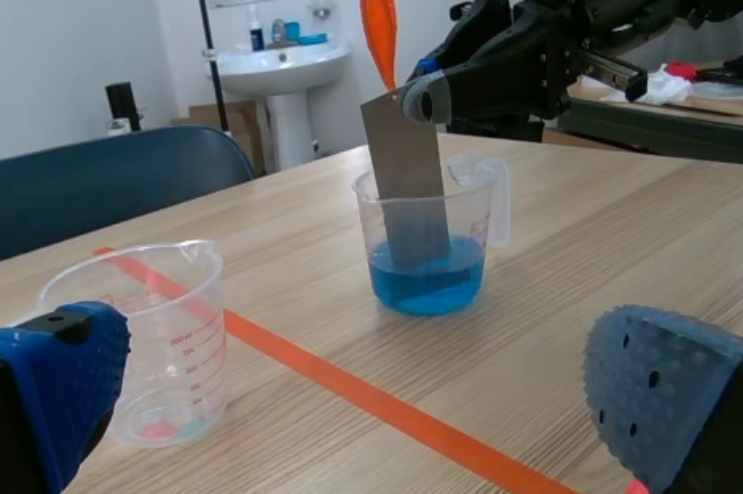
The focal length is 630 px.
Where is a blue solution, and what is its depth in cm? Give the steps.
Position in the image: (442, 286)
Opposite edges: (372, 281), (482, 274)
Size in the image = sqrt((482 - 372)^2 + (281 - 274)^2) = 110 px
Physical size: about 7.4 cm
Depth = focal length * physical size / size in the image = 630 * 7.4 / 110 = 42.4 cm
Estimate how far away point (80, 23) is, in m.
2.160
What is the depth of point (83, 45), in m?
2.191
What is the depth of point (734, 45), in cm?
109.2
